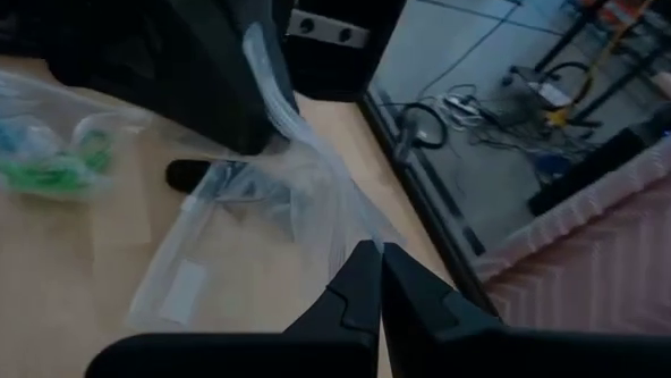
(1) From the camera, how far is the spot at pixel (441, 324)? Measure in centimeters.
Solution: 6.0
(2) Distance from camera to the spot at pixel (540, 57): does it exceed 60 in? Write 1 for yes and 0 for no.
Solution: 1
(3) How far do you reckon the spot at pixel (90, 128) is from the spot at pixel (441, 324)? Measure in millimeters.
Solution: 389
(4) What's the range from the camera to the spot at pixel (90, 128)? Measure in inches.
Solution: 13.7
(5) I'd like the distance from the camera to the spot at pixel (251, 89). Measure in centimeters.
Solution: 8.3
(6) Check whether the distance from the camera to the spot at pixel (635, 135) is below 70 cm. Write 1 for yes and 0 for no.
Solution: 0
